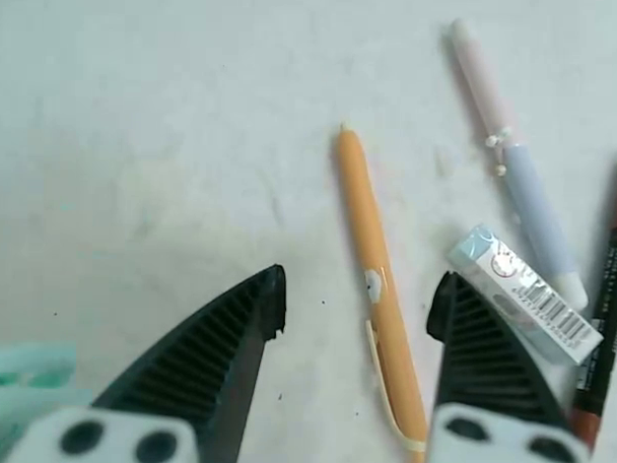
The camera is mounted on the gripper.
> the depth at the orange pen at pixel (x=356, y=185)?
About 20.3cm
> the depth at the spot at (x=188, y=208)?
About 20.7cm
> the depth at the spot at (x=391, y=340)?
About 18.2cm
